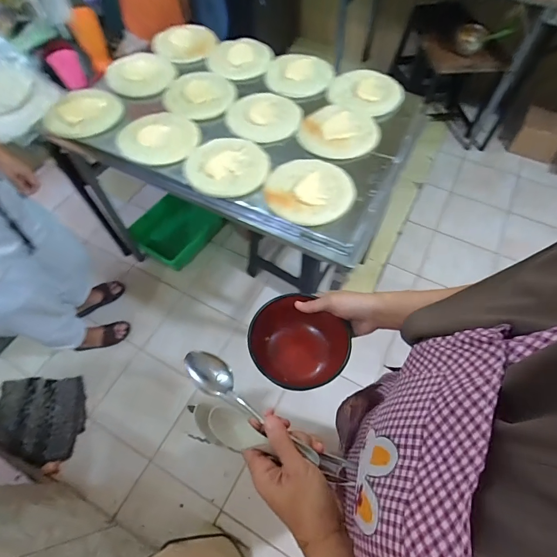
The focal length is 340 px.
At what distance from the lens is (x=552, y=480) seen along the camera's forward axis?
0.497 feet

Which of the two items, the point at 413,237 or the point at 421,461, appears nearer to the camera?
the point at 421,461

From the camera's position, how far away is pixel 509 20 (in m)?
1.96

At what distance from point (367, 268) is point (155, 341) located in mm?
1023

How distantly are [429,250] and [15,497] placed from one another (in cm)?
179.5

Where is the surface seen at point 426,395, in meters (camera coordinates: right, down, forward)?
(0.105, 0.083, 0.241)

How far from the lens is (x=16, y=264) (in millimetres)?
863

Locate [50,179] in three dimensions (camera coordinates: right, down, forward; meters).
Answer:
(-1.020, -0.443, 1.516)

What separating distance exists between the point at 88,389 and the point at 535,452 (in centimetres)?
151.3

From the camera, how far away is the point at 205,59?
3.769ft

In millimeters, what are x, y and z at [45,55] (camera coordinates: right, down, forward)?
(-784, -748, 1138)

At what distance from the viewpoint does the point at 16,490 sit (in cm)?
93.6

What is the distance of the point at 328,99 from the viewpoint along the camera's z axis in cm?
101.1

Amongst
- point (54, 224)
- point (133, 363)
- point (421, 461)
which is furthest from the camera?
point (133, 363)

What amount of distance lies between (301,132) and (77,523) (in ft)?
4.04

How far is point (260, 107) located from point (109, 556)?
1279mm

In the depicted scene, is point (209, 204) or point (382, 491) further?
point (209, 204)

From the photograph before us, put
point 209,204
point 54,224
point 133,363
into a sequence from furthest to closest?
1. point 133,363
2. point 54,224
3. point 209,204

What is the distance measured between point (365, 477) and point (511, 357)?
0.447ft

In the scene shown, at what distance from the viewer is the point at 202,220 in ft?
5.47

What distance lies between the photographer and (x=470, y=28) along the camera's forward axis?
5.700 ft

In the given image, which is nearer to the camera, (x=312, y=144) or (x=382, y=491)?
(x=382, y=491)

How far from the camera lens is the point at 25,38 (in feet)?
4.18
